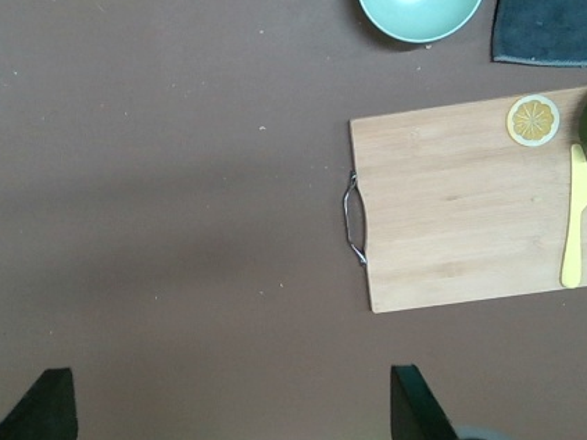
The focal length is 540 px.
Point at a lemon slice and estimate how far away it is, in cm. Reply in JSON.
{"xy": [533, 118], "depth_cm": 60.5}
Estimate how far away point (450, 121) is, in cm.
61.1
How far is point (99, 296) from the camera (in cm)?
66.7
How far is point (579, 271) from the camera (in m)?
0.634
